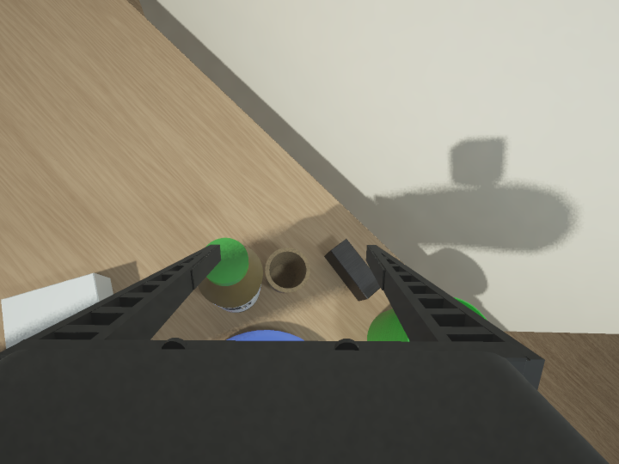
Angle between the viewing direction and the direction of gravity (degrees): 22 degrees
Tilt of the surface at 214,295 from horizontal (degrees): 68 degrees
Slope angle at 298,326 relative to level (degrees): 0 degrees
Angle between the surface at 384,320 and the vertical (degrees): 5 degrees
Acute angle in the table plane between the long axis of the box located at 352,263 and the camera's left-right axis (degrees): 52 degrees
